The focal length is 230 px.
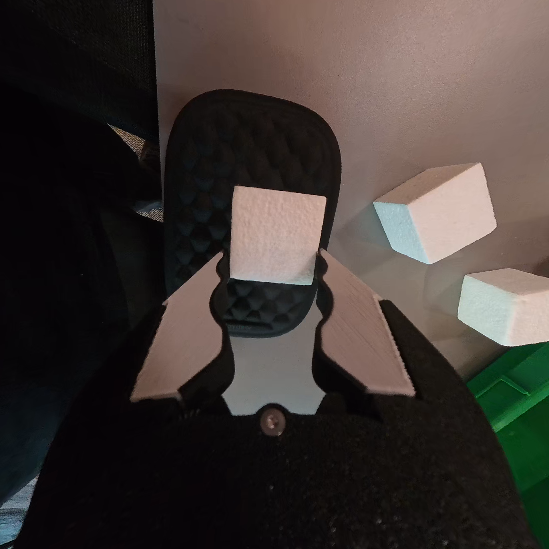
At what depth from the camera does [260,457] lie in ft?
0.151

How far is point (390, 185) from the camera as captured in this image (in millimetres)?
188

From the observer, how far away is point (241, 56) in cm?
15.3

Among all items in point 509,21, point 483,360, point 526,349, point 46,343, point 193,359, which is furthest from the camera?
point 483,360

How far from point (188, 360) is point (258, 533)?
0.140 feet

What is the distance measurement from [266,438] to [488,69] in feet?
0.879

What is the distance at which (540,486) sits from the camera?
33.7 cm

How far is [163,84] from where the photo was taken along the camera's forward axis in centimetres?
15.4

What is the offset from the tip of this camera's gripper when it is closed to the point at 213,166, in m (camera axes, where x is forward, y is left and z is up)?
(0.003, 0.041, 0.059)

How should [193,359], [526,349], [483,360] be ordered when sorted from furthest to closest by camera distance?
1. [483,360]
2. [526,349]
3. [193,359]

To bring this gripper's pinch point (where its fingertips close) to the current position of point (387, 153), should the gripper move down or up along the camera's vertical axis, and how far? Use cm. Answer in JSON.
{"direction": "up", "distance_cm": 8.1}

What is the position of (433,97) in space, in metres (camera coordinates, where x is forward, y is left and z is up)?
(0.170, -0.117, 0.130)

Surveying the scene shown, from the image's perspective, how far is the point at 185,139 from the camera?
15.1 centimetres

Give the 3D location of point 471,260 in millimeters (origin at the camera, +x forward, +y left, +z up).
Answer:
(216, -185, 13)

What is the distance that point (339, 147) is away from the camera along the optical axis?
17.6 cm

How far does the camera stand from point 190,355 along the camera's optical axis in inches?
2.79

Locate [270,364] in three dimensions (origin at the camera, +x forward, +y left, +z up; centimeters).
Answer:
(23.7, 0.5, -9.2)

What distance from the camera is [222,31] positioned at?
0.148 meters

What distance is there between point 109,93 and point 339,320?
186 mm

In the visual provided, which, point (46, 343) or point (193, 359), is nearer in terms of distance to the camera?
point (193, 359)

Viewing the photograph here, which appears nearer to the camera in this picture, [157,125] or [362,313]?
[362,313]

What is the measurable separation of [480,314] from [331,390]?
21.6 centimetres

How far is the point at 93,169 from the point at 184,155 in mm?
74

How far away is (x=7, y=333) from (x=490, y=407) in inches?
14.49

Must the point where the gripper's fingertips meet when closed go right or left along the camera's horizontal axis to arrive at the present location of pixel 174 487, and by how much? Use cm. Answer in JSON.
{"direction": "left", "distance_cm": 1.8}

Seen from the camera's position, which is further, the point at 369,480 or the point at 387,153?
the point at 387,153

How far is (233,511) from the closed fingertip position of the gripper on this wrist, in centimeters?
12.6
